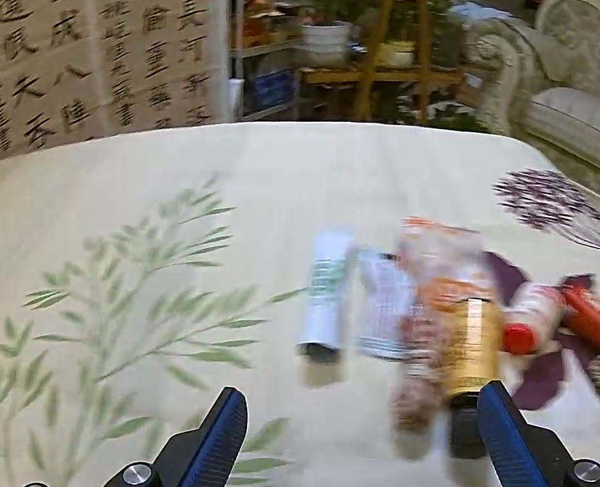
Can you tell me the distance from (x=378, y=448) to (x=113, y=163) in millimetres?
335

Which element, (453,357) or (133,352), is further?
(133,352)

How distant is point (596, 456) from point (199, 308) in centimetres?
20.9

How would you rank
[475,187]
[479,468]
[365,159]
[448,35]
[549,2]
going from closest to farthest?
[479,468] < [475,187] < [365,159] < [448,35] < [549,2]

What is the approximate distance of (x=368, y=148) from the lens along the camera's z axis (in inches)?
13.85

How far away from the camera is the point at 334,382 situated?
0.17m

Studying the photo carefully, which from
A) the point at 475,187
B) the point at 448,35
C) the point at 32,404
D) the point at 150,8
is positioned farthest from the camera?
the point at 448,35

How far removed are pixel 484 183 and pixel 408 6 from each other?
1020mm

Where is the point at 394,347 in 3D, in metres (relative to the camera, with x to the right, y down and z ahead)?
(0.043, 0.048, 0.177)

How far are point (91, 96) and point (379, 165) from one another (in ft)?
2.46

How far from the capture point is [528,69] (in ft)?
4.13

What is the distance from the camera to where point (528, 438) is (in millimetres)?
76

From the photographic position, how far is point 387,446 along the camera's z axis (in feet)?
0.46

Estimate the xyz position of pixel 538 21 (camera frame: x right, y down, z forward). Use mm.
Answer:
(1263, -1327, 1706)

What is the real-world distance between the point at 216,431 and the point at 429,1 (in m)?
1.27

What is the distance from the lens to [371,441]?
142 millimetres

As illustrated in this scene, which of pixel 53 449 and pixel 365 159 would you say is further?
pixel 365 159

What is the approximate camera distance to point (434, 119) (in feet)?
4.62

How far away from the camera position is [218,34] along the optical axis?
0.91m

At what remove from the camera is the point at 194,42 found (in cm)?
88.3

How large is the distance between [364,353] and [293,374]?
0.04 metres

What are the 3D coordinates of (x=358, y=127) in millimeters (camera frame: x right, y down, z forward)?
(57, -120, 393)
